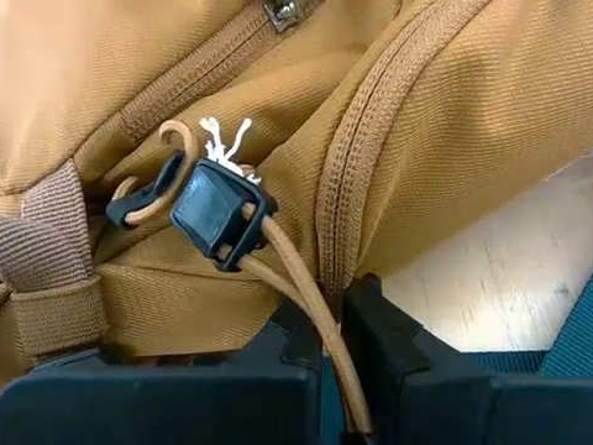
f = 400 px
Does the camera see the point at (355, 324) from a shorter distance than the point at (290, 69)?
yes

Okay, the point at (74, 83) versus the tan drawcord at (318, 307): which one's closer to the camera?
tan drawcord at (318, 307)

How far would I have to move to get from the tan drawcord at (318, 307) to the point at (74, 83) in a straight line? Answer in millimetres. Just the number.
104

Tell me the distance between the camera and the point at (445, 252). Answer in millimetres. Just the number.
142

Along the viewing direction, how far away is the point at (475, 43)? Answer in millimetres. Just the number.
88

